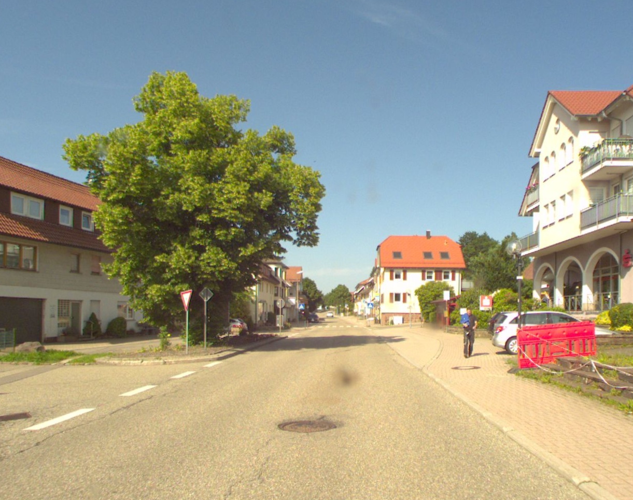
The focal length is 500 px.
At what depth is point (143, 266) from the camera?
882 inches

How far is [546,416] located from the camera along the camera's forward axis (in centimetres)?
699

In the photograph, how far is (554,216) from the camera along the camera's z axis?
29.6 metres

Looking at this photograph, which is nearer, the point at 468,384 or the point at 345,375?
the point at 468,384

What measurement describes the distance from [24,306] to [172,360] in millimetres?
14128

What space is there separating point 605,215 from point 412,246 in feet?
145

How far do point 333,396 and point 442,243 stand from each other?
60.7 metres

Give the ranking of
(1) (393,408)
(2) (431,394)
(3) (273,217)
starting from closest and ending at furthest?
(1) (393,408) → (2) (431,394) → (3) (273,217)

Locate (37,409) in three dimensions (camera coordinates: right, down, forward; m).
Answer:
(-5.08, 2.88, 9.11)

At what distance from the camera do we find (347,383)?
11.3m

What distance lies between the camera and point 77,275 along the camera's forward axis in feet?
101

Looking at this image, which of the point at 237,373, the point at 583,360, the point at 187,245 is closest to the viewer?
the point at 583,360

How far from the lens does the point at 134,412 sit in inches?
330

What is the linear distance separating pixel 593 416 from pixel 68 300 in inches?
1161

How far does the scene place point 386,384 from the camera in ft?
36.2

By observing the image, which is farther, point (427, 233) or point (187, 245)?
point (427, 233)

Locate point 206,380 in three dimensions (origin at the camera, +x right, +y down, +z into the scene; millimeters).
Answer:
(-2797, 3290, 12637)

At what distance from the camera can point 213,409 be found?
27.6ft

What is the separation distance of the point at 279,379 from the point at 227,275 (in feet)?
27.4

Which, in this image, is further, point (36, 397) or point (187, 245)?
point (187, 245)

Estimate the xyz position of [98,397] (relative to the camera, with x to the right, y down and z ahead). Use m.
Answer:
(-4.43, 2.99, 10.16)

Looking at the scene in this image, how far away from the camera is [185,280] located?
19985 mm

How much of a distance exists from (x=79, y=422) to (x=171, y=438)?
2288 millimetres
